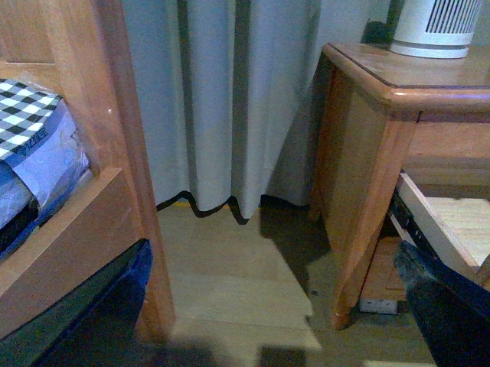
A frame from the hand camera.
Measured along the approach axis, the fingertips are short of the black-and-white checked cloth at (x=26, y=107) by 22.7 cm.
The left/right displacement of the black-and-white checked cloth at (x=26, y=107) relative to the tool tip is 22.8 cm to the left.
